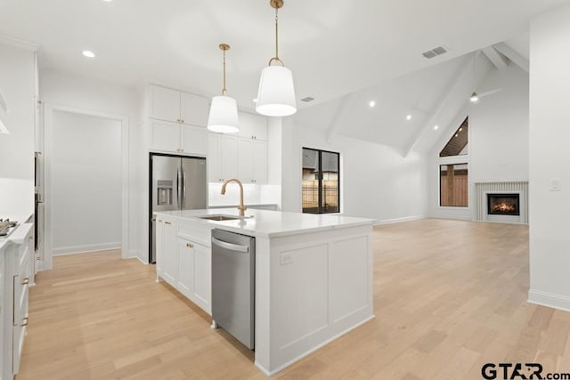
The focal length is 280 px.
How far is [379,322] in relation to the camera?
7.68 ft

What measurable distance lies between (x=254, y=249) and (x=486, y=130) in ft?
34.5

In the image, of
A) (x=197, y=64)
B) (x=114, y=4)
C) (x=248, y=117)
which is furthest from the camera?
(x=248, y=117)

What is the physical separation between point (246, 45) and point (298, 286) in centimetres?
283

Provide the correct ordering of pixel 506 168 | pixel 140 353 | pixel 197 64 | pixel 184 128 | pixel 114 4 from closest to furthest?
pixel 140 353
pixel 114 4
pixel 197 64
pixel 184 128
pixel 506 168

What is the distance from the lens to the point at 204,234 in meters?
2.40

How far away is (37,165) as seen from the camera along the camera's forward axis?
12.6 ft

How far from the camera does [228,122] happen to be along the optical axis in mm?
2941

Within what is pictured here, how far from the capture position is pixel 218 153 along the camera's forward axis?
17.2 ft

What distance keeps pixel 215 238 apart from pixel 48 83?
12.9 feet

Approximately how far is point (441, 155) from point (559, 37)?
8.94 metres

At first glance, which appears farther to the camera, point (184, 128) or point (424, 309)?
point (184, 128)

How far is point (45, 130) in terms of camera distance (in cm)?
398

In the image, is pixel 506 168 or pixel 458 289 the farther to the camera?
pixel 506 168

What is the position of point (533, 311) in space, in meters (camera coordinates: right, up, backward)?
(2.24, -1.10, -2.51)

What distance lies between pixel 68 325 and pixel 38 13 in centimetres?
298

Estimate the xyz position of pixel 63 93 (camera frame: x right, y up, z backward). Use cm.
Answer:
(-328, 143, -414)

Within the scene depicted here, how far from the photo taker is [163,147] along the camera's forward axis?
4430 mm

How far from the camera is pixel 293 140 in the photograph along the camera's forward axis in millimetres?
6629

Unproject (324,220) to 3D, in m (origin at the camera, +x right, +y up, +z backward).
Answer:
(0.33, -0.25, -2.30)

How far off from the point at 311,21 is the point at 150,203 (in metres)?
3.40

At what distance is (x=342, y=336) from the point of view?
6.92 feet

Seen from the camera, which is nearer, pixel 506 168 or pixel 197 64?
pixel 197 64
